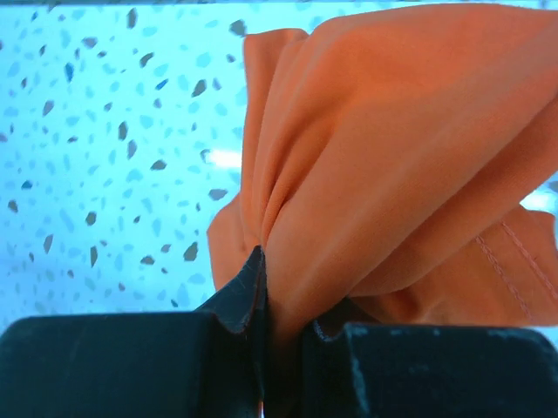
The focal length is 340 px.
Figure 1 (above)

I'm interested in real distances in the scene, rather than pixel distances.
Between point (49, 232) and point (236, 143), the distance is 27.8 cm.
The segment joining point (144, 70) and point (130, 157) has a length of 9.5 cm.
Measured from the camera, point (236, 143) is 34.0 cm away.
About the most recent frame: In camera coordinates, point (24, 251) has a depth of 44.3 cm.
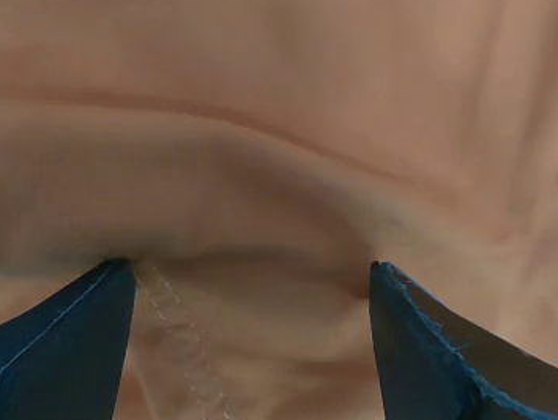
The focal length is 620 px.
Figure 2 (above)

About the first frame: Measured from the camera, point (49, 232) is 42.6 cm away.
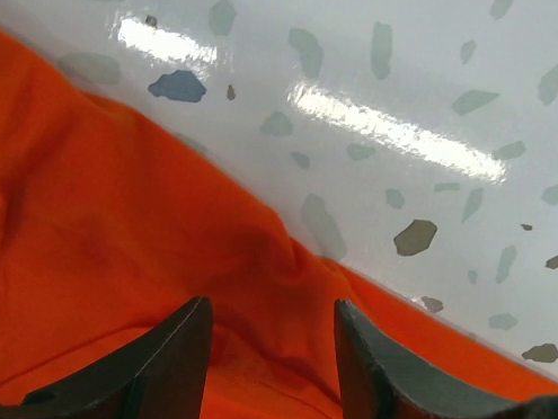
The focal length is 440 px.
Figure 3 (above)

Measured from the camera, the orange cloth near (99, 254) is 16.6 cm away.
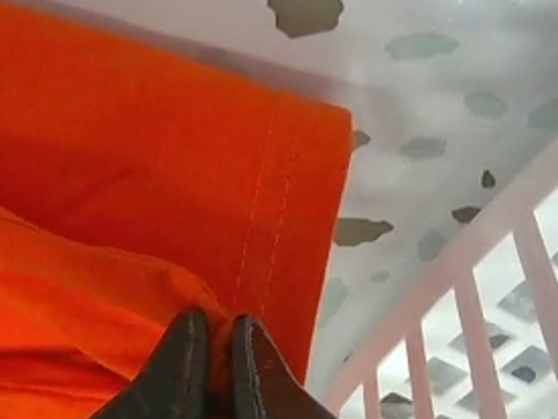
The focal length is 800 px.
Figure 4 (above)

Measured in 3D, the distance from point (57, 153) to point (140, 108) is 2.2 cm.
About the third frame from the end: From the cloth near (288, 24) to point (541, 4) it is 6.1 cm.
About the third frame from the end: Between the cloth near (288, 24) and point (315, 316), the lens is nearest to the cloth near (288, 24).
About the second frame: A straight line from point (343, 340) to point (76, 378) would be 8.0 cm long.
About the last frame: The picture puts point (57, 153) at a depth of 18.4 cm.
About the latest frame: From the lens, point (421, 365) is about 21.9 cm away.
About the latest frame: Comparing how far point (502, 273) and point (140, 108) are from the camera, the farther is point (502, 273).
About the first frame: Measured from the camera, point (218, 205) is 35.1 cm away.
